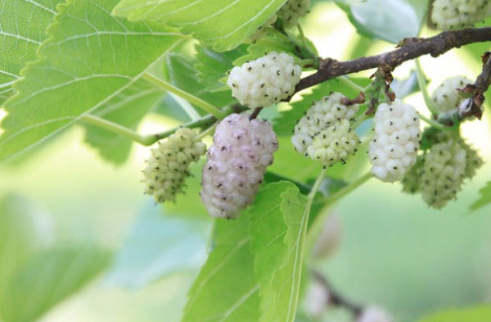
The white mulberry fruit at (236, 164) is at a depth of 23 centimetres.
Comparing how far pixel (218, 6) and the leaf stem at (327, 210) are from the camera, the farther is the leaf stem at (327, 210).
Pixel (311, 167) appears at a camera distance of 28 centimetres.
